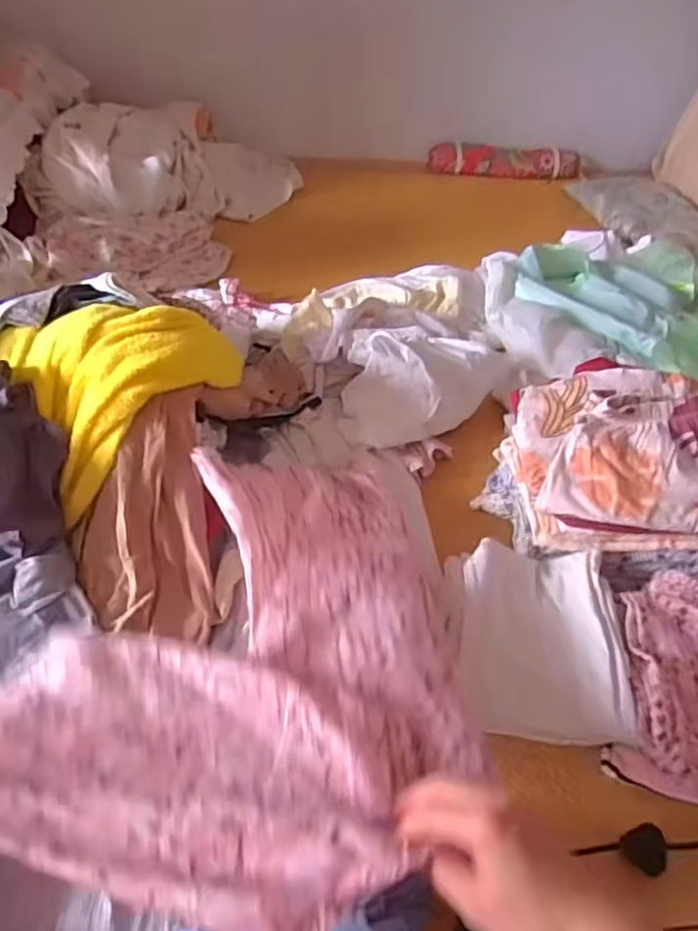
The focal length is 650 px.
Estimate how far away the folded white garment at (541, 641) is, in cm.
68.2
